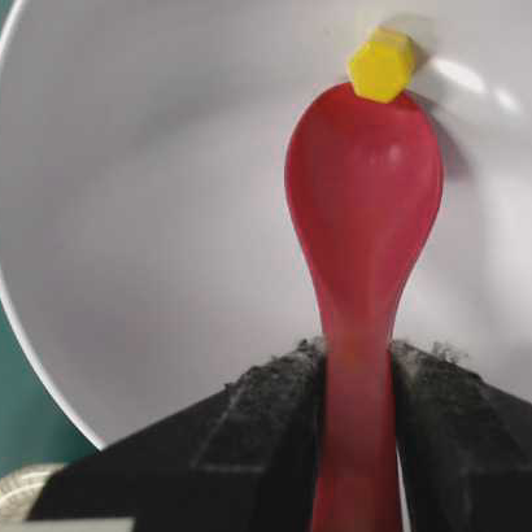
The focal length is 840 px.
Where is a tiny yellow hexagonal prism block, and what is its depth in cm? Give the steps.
Pixel: (383, 65)
Edges: (358, 95), (409, 38)
Apparent size = √((409 - 358)² + (95 - 38)²) = 76 px
Physical size ≈ 1.8 cm
Distance = focal length · physical size / apparent size = 840 · 1.8 / 76 = 19.9 cm
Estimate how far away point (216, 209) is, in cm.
22.7
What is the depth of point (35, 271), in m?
0.190
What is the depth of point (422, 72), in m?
0.215
